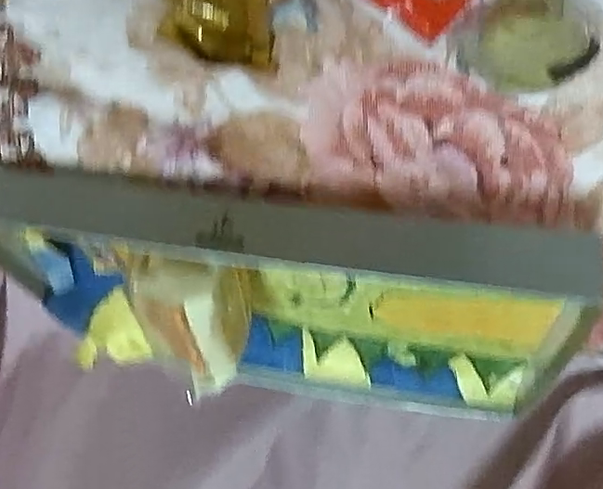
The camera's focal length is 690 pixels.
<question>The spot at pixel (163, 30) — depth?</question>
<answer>32.8 cm.</answer>
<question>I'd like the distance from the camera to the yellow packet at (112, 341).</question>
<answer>56.5 cm.</answer>
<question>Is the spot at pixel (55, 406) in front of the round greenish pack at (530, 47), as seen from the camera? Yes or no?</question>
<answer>No.</answer>
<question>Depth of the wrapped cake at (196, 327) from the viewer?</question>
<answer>35.8 cm.</answer>
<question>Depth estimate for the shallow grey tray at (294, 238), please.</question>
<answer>32.3 cm.</answer>
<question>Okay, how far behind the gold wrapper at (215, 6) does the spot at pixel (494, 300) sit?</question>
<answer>10.6 cm.</answer>
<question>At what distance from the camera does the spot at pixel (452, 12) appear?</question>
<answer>26.2 cm.</answer>
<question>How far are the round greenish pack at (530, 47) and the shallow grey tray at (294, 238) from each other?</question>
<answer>13.7 cm.</answer>
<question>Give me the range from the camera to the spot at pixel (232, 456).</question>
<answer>62.5 cm.</answer>
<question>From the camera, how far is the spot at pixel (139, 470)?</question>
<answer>63.6 cm.</answer>
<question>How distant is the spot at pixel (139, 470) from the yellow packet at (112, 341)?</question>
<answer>15.7 cm.</answer>
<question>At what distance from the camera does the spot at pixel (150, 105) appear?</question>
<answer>38.3 cm.</answer>
